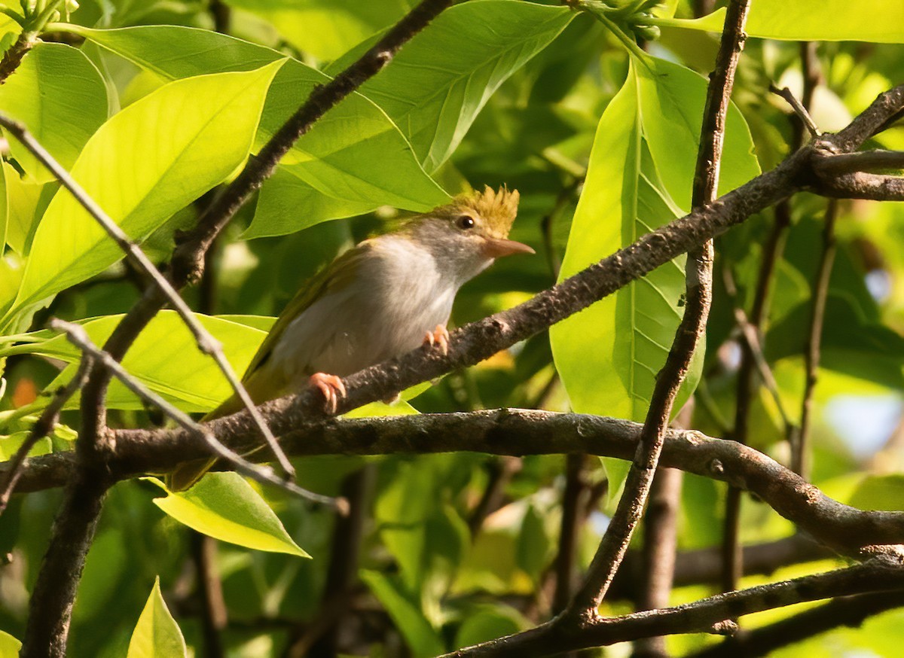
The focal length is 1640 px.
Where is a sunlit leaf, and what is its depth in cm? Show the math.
Pixel: (320, 156)
Endpoints: (73, 28), (426, 210)
Size in pixels = √((426 − 73)² + (210 − 28)²) = 397 px
Real size ≈ 10.3 cm
Depth = focal length × real size / size in pixels = 1640 × 10.3 / 397 = 42.5 cm
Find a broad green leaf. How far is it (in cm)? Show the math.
Pixel: (627, 213)
Endpoints: (615, 488), (670, 65)
Size in pixels = √((670 − 615)² + (488 − 65)²) = 427 px
Real size ≈ 12.0 cm
Depth = focal length × real size / size in pixels = 1640 × 12.0 / 427 = 46.1 cm
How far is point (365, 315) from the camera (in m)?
0.55
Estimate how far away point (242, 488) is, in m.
0.44
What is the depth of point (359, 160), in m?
0.42
